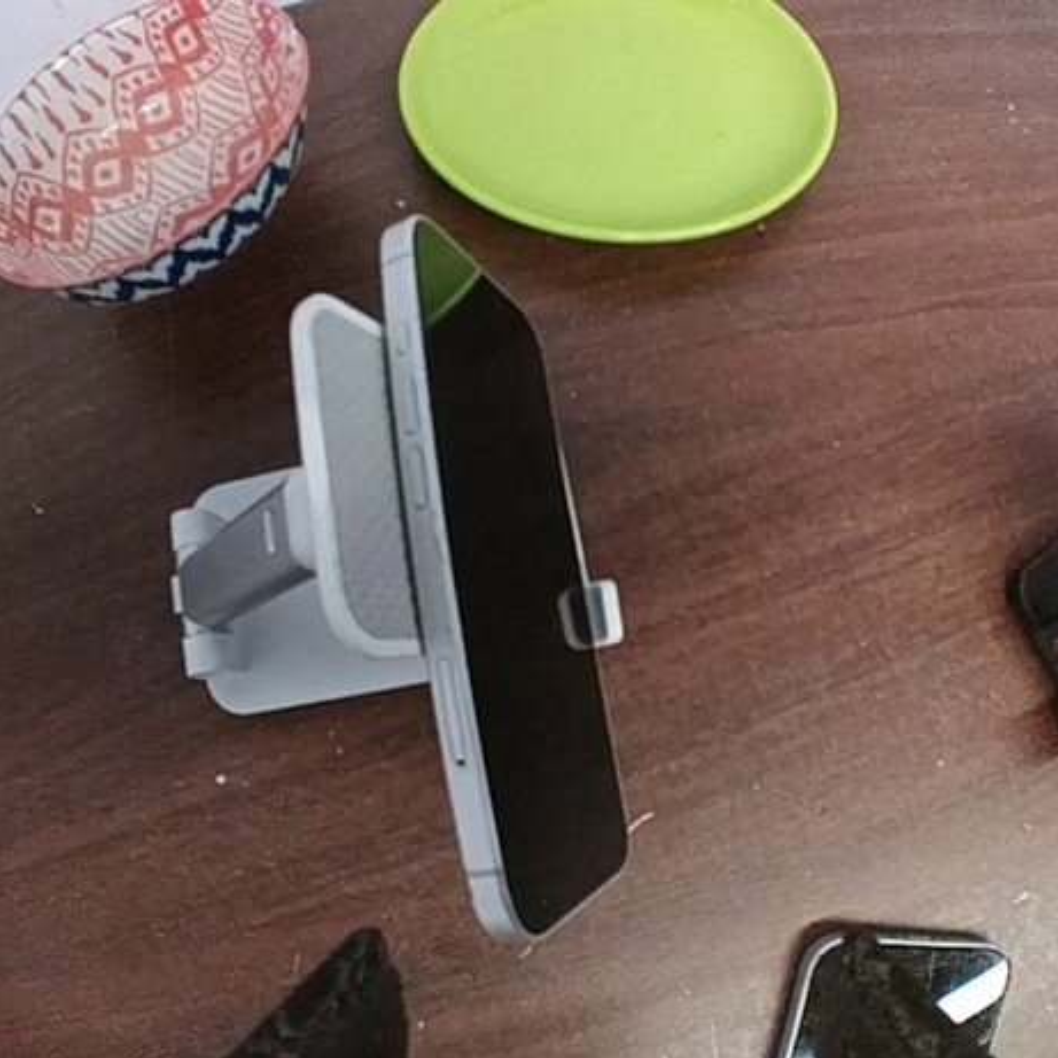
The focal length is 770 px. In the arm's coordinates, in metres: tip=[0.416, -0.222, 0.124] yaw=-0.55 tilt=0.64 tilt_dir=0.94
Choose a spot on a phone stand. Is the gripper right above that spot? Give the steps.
Phone stand: pixel (290, 586)
Going straight down, the gripper lands at: (594, 893)
Error right in the image ~ -0.066 m
Error up in the image ~ 0.062 m
Image right, in the arm's axes = (cos(yaw), sin(yaw)) = (cos(-0.55), sin(-0.55)) = (0.853, -0.523)
Image up, in the arm's axes = (-sin(yaw), cos(yaw)) = (0.523, 0.853)
Move = error right * image right + error up * image up = -0.066 * (0.853, -0.523) + 0.062 * (0.523, 0.853) = (-0.024, 0.087) m
Target = tip + move = (0.416, -0.222) + (-0.024, 0.087) = (0.392, -0.135) m
Length of the move = sqrt((-0.024)**2 + 0.087**2) = 0.090 m
Lined up (within 0.02 m)? 0.090 >= 0.02, so no
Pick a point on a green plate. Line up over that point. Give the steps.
Green plate: pixel (595, 120)
Going straight down, the gripper lands at: (594, 893)
Error right in the image ~ -0.001 m
Error up in the image ~ 0.234 m
Image right, in the arm's axes = (cos(yaw), sin(yaw)) = (cos(-0.55), sin(-0.55)) = (0.853, -0.523)
Image up, in the arm's axes = (-sin(yaw), cos(yaw)) = (0.523, 0.853)
Move = error right * image right + error up * image up = -0.001 * (0.853, -0.523) + 0.234 * (0.523, 0.853) = (0.122, 0.200) m
Target = tip + move = (0.416, -0.222) + (0.122, 0.200) = (0.538, -0.022) m
Length of the move = sqrt(0.122**2 + 0.200**2) = 0.234 m
Lined up before moving (within 0.02 m)? 0.234 >= 0.02, so no
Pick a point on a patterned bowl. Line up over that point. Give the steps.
Patterned bowl: pixel (141, 159)
Going straight down, the gripper lands at: (594, 893)
Error right in the image ~ -0.164 m
Error up in the image ~ 0.221 m
Image right, in the arm's axes = (cos(yaw), sin(yaw)) = (cos(-0.55), sin(-0.55)) = (0.853, -0.523)
Image up, in the arm's axes = (-sin(yaw), cos(yaw)) = (0.523, 0.853)
Move = error right * image right + error up * image up = -0.164 * (0.853, -0.523) + 0.221 * (0.523, 0.853) = (-0.024, 0.274) m
Target = tip + move = (0.416, -0.222) + (-0.024, 0.274) = (0.392, 0.052) m
Length of the move = sqrt((-0.024)**2 + 0.274**2) = 0.275 m
Lined up before moving (within 0.02 m)? 0.275 >= 0.02, so no
